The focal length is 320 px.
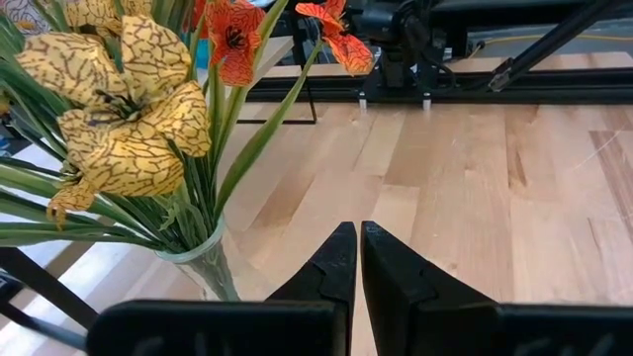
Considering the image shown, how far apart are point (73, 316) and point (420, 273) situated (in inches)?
9.39

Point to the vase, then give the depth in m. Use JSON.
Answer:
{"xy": [203, 262], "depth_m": 0.182}

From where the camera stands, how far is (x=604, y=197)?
327 millimetres

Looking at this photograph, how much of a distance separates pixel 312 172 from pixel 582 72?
438mm

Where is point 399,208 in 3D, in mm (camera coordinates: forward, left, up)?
(371, -92, -31)

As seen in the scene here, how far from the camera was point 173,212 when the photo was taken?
152mm

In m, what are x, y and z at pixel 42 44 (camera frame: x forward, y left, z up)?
(0.062, 0.054, 0.027)

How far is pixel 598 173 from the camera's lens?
0.352 metres

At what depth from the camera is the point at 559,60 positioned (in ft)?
1.780

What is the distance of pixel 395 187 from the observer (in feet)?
1.305

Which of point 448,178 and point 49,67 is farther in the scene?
point 448,178

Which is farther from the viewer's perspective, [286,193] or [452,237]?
[286,193]

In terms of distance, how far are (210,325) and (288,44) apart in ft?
1.509

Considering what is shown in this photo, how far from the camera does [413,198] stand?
1.241 ft

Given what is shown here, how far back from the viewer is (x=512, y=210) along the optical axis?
1.108ft

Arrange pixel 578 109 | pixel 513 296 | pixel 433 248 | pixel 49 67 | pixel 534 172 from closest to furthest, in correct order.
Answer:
1. pixel 49 67
2. pixel 513 296
3. pixel 433 248
4. pixel 534 172
5. pixel 578 109

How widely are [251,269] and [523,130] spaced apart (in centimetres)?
39.8

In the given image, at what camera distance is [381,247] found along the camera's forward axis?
8.3cm
